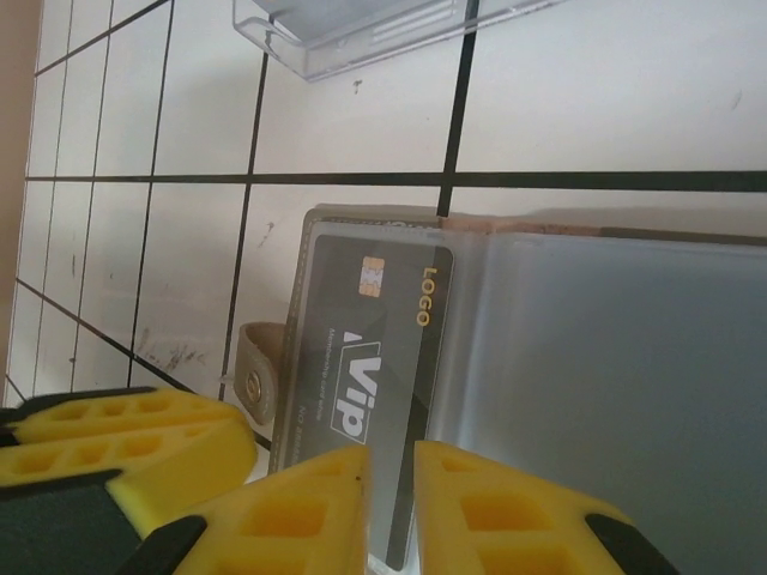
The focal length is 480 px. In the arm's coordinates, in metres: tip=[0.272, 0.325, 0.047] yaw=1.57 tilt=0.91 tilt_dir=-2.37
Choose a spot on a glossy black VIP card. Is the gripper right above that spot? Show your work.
Glossy black VIP card: pixel (376, 294)
Spot straight below the gripper: (464, 448)
Error right in the image ≈ -0.026 m
Error up in the image ≈ 0.039 m
Image right, in the arm's axes = (cos(yaw), sin(yaw)) = (cos(1.57), sin(1.57)) = (0.001, 1.000)
Image up, in the arm's axes = (-sin(yaw), cos(yaw)) = (-1.000, 0.001)
Move = error right × image right + error up × image up = -0.026 × (0.001, 1.000) + 0.039 × (-1.000, 0.001) = (-0.039, -0.026) m
Target = tip + move = (0.272, 0.325) + (-0.039, -0.026) = (0.233, 0.299) m
Length of the move = √((-0.039)² + (-0.026)²) = 0.047 m
Lined up (within 0.02 m)? 0.047 ≥ 0.02, so no
